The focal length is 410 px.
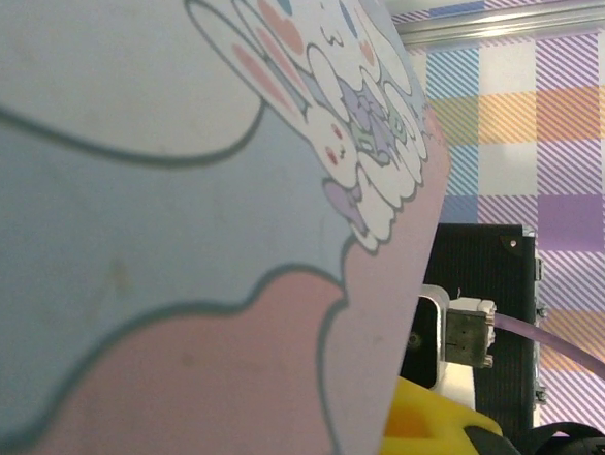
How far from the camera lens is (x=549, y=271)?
61.6 centimetres

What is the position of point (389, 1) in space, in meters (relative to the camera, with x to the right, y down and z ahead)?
(0.144, -0.372, 0.663)

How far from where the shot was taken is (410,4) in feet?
2.184

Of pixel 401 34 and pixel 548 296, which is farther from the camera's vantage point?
pixel 401 34

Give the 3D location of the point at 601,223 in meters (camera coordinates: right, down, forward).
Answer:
(0.454, -0.006, 0.603)

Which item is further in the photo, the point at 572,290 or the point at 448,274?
the point at 572,290

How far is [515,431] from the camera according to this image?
44.4 centimetres

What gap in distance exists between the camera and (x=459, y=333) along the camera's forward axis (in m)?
0.176

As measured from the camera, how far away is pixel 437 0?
655 mm

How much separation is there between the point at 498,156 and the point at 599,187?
15.3 cm

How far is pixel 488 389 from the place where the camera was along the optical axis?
459mm

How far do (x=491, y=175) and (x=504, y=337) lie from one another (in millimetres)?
308

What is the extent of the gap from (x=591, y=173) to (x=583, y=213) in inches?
2.56

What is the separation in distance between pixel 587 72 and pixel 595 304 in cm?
36.8

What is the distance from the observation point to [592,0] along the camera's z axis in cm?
63.0

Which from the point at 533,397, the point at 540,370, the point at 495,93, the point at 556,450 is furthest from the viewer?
the point at 495,93

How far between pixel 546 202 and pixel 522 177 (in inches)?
2.09

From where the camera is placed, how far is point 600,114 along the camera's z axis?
0.627m

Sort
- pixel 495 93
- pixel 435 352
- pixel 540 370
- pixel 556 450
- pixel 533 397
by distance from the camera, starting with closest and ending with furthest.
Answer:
1. pixel 435 352
2. pixel 556 450
3. pixel 533 397
4. pixel 540 370
5. pixel 495 93

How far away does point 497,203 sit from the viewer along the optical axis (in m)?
0.656

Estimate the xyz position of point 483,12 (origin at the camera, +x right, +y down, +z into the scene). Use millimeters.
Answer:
(307, -363, 677)

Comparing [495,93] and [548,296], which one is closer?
[548,296]

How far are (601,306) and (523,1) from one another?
496 mm
